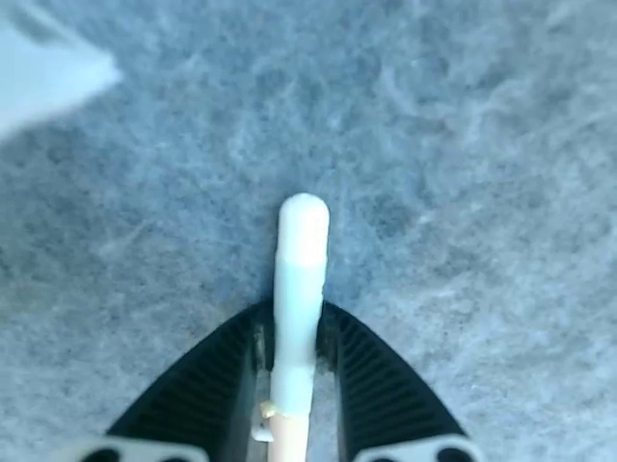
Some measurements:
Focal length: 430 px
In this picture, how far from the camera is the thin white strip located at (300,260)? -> Maybe 3.9 inches.
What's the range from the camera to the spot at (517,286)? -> 4.2 inches, roughly.
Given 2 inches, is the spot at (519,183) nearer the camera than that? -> nope
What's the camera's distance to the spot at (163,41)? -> I'd say 3.2 inches.
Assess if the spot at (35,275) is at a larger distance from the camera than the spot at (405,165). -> yep
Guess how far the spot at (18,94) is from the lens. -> Depth: 3.5 inches.
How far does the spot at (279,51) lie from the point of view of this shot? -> It's 3.2 inches away.
